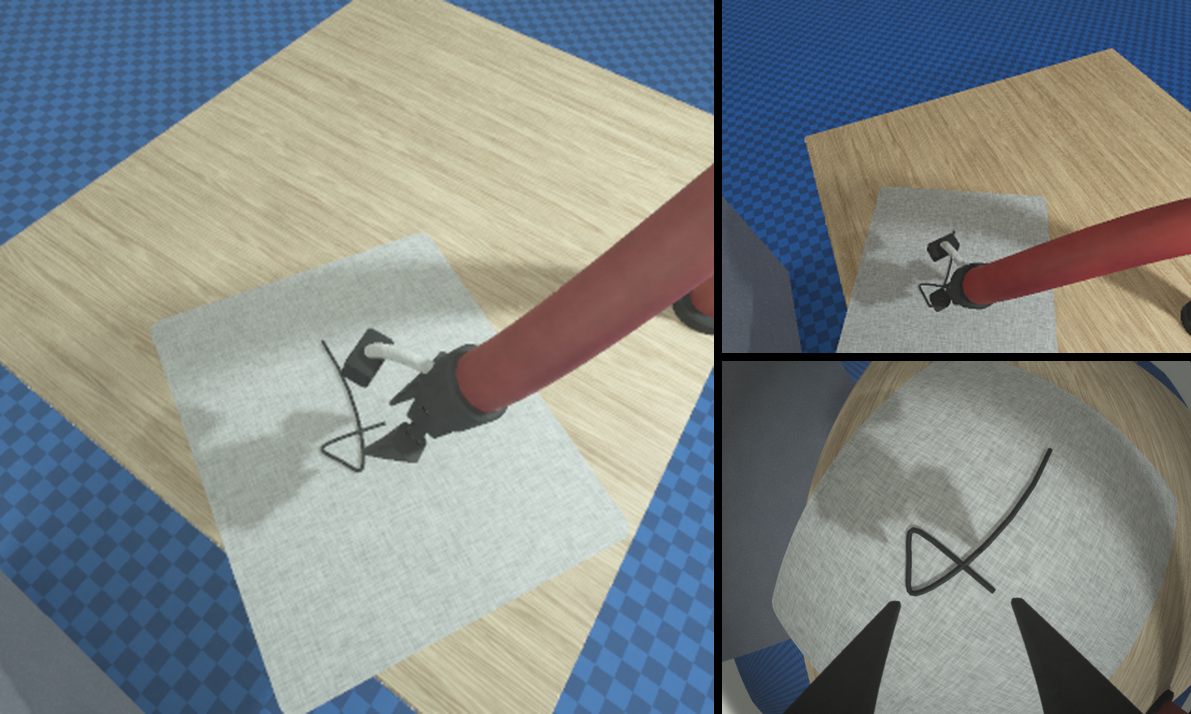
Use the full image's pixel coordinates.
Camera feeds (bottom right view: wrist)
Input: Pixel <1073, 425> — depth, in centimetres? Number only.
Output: 15.1
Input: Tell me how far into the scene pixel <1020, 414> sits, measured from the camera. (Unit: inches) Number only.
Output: 6.2
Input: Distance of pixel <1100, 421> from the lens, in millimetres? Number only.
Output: 149
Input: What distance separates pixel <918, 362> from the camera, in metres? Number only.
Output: 0.182
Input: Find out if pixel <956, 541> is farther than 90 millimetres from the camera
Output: Yes
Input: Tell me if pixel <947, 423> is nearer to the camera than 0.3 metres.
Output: Yes
